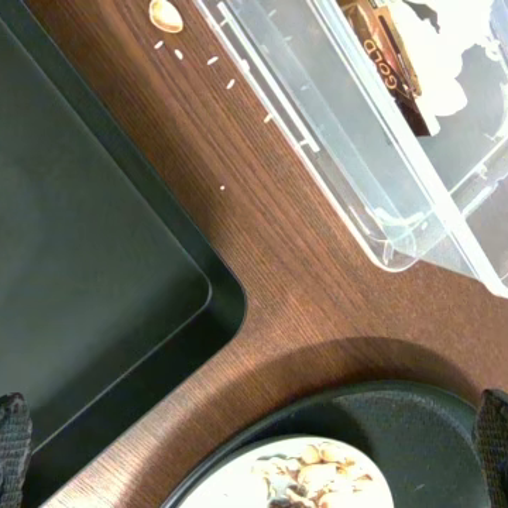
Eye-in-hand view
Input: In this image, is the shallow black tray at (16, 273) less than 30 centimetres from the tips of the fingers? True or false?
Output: true
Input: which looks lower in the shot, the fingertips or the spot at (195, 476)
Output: the spot at (195, 476)
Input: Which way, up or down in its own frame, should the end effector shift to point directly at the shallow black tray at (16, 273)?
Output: down
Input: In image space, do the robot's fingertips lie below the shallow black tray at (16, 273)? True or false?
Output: true
